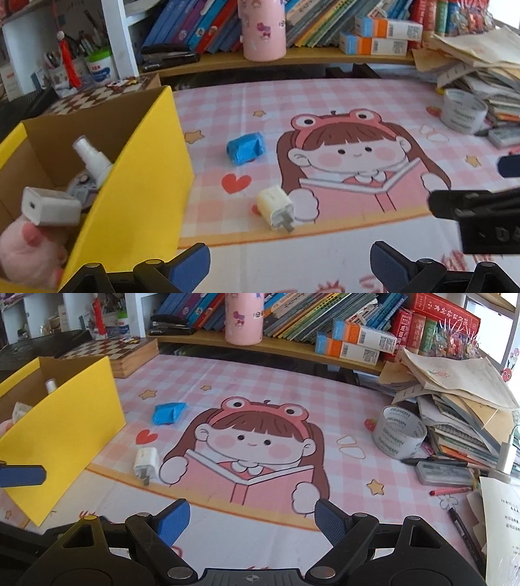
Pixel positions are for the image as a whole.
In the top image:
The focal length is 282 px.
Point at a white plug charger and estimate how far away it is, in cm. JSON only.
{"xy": [276, 208], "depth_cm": 24.7}
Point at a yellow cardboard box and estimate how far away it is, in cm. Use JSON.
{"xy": [148, 181], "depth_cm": 19.3}
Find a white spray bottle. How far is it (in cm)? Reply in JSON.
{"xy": [94, 159], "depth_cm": 20.4}
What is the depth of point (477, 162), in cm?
33.1
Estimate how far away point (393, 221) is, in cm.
26.4
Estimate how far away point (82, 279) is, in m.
0.070
